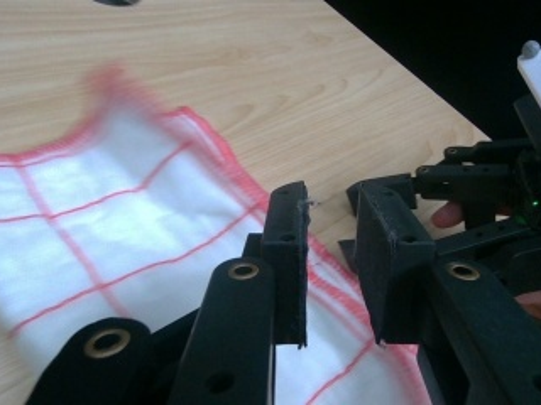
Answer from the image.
<question>Relative to the spot at (17, 363), how far back does the spot at (139, 44) sit?
1) 14.4 cm
2) 51.1 cm
3) 27.1 cm
4) 7.6 cm</question>
<answer>1</answer>
<question>is the spot at (347, 387) further away than 20 cm from cam
1) Yes
2) No</question>
<answer>2</answer>
<question>Seen from the camera, which is farther off, the spot at (244, 351) or the spot at (115, 149)?
1) the spot at (115, 149)
2) the spot at (244, 351)</question>
<answer>1</answer>
<question>How far away does the spot at (43, 286) sit from the point where this was shot?
1) 16.3 cm
2) 9.1 cm</question>
<answer>1</answer>
<question>Estimate how far from the lens the spot at (85, 309) is.
1) 7.4 cm
2) 16.1 cm
3) 3.4 cm
4) 1.6 cm</question>
<answer>2</answer>
